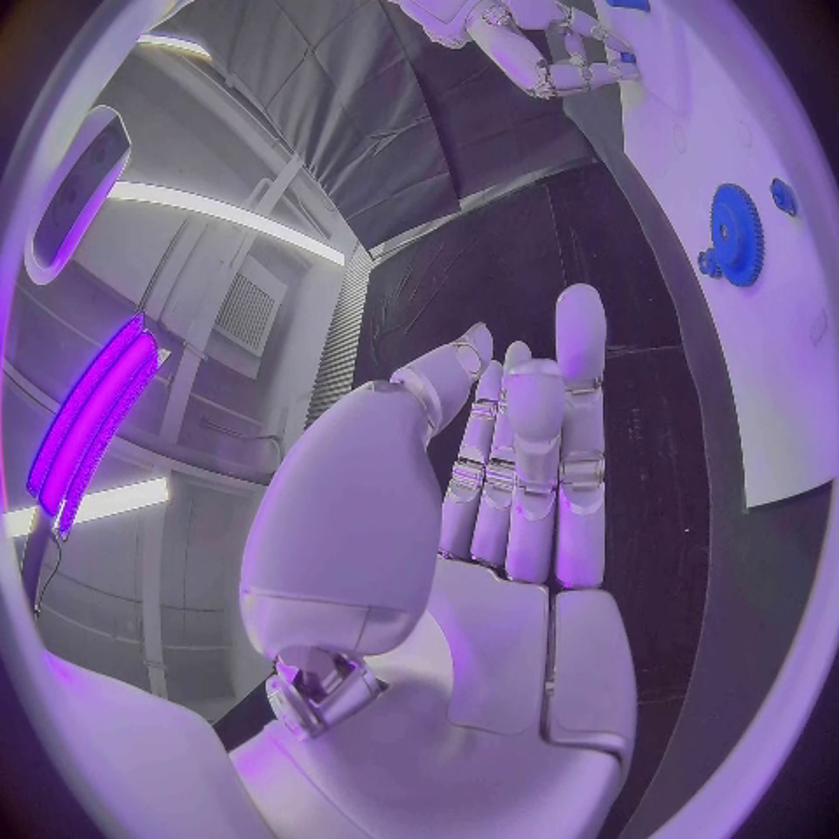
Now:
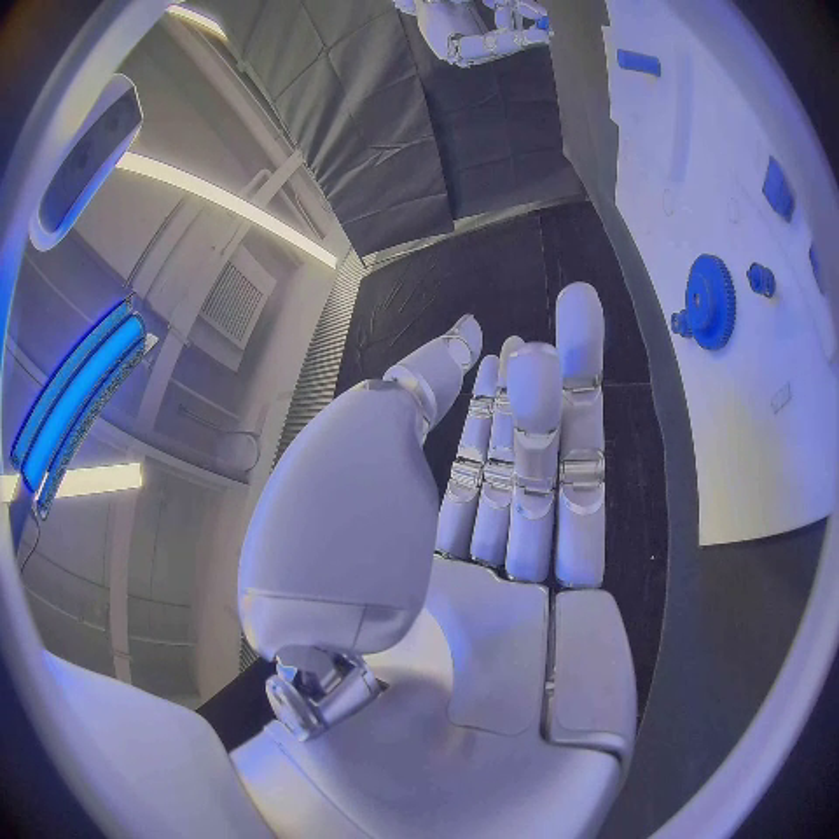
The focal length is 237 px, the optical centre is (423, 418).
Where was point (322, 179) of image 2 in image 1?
[322, 177]
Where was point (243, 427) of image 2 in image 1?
[266, 432]
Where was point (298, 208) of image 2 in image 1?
[301, 211]
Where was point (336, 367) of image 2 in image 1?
[351, 363]
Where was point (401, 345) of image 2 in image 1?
[415, 332]
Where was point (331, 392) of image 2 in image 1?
[347, 388]
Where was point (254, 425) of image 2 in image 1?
[276, 429]
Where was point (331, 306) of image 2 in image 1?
[343, 303]
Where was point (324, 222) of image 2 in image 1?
[328, 221]
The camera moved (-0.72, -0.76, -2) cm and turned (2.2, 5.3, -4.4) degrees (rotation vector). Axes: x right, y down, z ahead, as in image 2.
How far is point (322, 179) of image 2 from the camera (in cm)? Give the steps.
Same point in image 1: (322, 177)
Lens distortion: too large to triangulate
Depth by eye ≈ 96.0 cm
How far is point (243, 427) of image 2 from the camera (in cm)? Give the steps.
Same point in image 1: (266, 432)
Lens distortion: too large to triangulate
Depth by eye ≈ 176.5 cm
